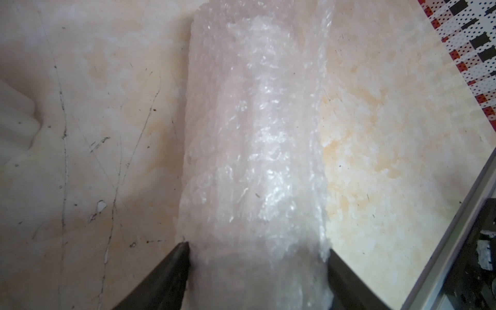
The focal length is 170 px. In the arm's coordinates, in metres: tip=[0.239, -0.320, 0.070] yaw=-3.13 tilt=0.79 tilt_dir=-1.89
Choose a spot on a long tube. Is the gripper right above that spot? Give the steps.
Long tube: at (255, 121)
Spot straight below the gripper: (227, 234)
Error right in the image ≈ -0.005 m (measured parallel to the ground, though from here the point appears right of the landing spot)
Error up in the image ≈ 0.061 m
Image right, in the arm's axes = (cos(yaw), sin(yaw)) = (cos(-3.13), sin(-3.13)) = (-1.000, -0.012)
Image up, in the arm's axes = (-sin(yaw), cos(yaw)) = (0.012, -1.000)
Move = error right * image right + error up * image up = -0.005 * (-1.000, -0.012) + 0.061 * (0.012, -1.000) = (0.006, -0.061) m
Target = tip + move = (0.239, -0.320) + (0.006, -0.061) = (0.245, -0.381) m
Distance to move = sqrt(0.006^2 + (-0.061)^2) = 0.061 m
Lined up (within 0.02 m)? 0.061 >= 0.02, so no
